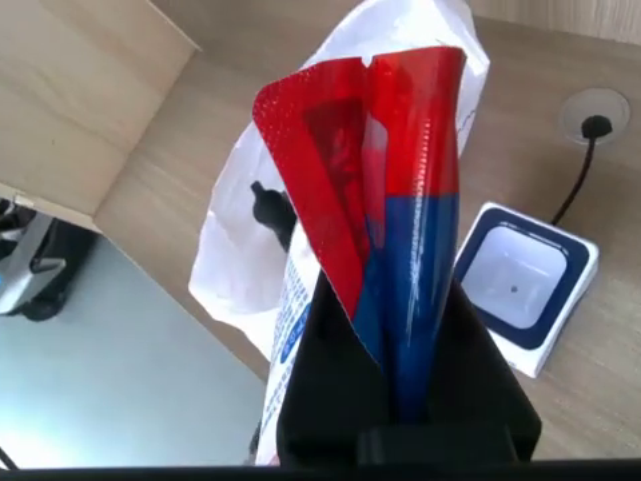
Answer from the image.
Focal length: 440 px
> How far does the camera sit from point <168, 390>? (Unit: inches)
Roughly 58.3 inches
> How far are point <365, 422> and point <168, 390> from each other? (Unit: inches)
Roughly 62.2 inches
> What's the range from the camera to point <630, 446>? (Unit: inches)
Roughly 12.4 inches
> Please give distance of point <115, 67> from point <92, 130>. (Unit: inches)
Roughly 3.8 inches
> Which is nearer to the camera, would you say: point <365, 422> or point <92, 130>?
Point <365, 422>
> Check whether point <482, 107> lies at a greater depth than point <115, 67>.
No
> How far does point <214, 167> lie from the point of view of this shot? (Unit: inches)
Roughly 24.1 inches
